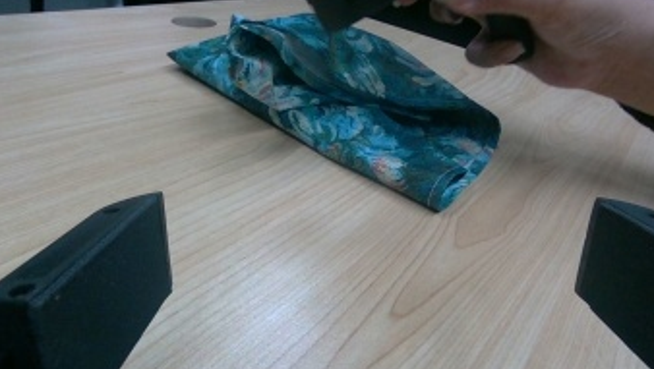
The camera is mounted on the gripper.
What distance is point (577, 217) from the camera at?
Estimated at 9.4 inches.

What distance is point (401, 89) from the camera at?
Estimated at 11.4 inches.

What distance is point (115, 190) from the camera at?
Estimated at 8.2 inches.

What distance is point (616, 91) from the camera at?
Estimated at 9.8 inches.

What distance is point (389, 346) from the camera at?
Estimated at 6.0 inches.

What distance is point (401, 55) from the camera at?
Estimated at 12.1 inches.

